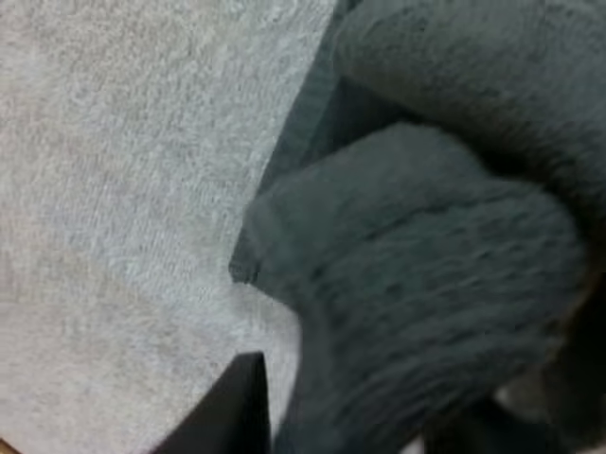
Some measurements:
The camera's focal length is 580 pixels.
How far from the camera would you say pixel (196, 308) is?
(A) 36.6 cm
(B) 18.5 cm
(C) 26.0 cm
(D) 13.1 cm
C
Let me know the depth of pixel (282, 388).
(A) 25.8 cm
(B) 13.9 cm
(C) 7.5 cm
A
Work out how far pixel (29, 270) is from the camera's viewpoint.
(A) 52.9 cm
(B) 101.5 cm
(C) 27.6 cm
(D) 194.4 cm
C
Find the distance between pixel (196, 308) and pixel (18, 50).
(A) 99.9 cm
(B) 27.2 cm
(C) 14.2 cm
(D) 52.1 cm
C
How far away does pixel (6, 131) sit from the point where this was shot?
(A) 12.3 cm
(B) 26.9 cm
B
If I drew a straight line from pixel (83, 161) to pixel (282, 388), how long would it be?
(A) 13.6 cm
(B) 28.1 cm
A
